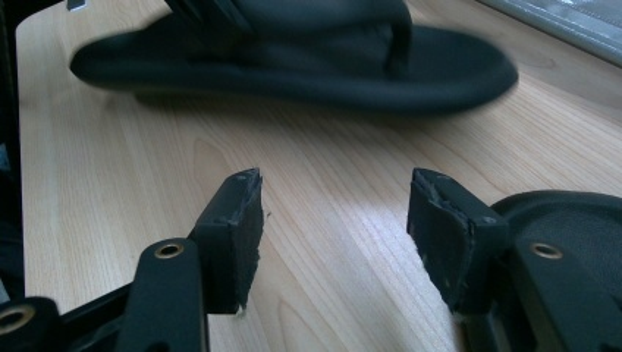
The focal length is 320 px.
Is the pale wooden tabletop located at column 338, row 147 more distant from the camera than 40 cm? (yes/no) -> No.
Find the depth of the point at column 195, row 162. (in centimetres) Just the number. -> 21.4
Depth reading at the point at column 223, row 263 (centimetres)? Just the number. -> 7.2
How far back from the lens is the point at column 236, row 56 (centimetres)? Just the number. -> 18.1
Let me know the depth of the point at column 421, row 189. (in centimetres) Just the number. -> 9.1
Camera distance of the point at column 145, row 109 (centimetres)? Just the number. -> 25.1
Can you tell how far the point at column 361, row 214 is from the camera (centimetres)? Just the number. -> 17.4
